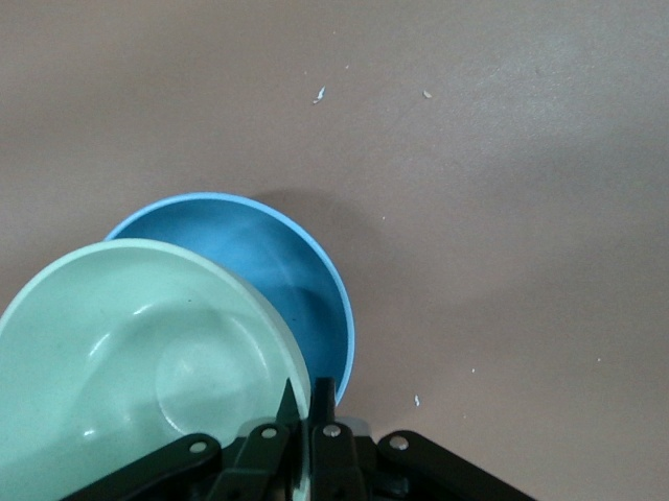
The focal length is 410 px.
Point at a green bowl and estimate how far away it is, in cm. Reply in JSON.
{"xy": [138, 347], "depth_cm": 17.6}
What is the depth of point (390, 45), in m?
0.219
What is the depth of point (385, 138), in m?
0.224
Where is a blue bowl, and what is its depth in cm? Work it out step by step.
Location: (233, 230)
Endpoints: (158, 201), (354, 339)
Size in the image = √((354 - 158)² + (339 - 201)²) = 240 px
Real size ≈ 11.1 cm
Depth = focal length × real size / size in the image = 410 × 11.1 / 240 = 19.0 cm
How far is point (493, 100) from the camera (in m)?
0.218
